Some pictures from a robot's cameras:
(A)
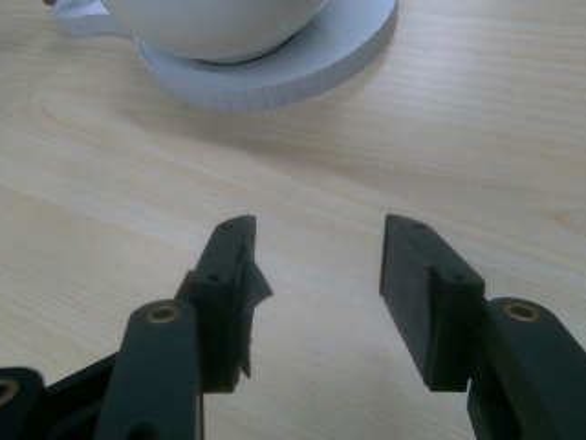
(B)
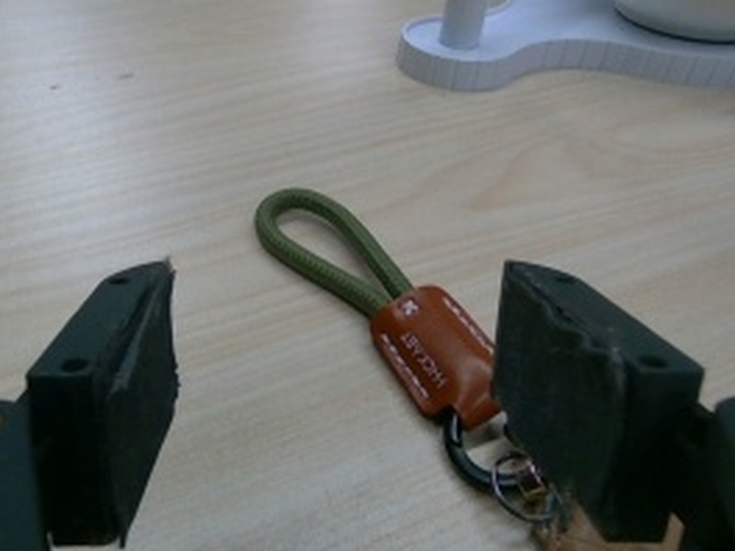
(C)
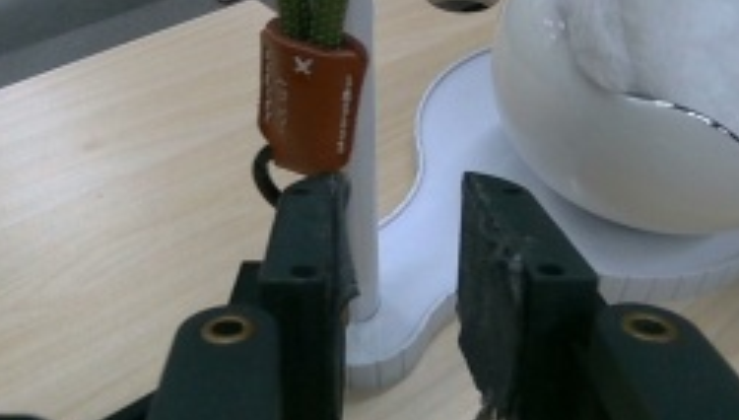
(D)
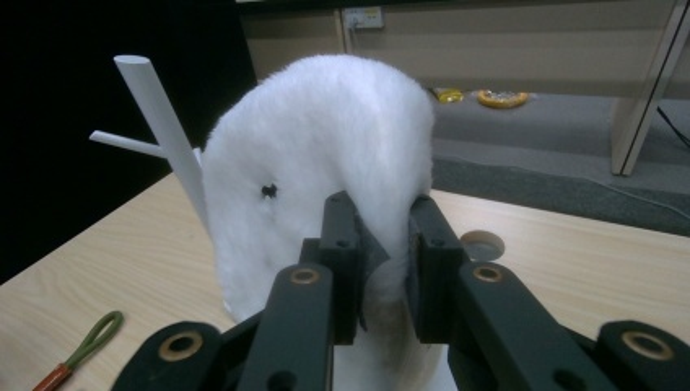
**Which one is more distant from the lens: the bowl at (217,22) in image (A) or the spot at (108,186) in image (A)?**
I'd go with the spot at (108,186) in image (A).

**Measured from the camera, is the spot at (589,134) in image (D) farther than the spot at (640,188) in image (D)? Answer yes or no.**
yes

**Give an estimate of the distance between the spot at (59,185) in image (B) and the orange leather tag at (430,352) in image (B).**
14.8 centimetres or so.

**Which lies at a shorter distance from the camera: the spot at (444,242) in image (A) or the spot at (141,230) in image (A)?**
The spot at (444,242) in image (A), I think.

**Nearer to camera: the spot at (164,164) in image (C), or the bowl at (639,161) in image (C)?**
The bowl at (639,161) in image (C) is in front.

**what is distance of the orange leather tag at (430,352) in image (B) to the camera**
I'd say 15.8 centimetres.

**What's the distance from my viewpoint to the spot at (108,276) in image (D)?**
45.2 centimetres, roughly.

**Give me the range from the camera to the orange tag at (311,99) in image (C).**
About 13.4 centimetres from the camera.

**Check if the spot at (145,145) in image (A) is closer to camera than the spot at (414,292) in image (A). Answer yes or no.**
no

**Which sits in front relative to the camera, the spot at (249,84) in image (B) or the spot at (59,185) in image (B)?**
The spot at (59,185) in image (B) is closest.

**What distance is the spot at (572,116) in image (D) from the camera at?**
Approximately 188.6 centimetres.

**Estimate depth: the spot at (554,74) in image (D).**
136.0 centimetres.

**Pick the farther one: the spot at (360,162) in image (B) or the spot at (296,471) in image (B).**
That's the spot at (360,162) in image (B).

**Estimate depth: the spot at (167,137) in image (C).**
Its depth is about 32.9 centimetres.

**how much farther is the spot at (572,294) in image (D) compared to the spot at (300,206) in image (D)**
Estimated 21.1 centimetres.

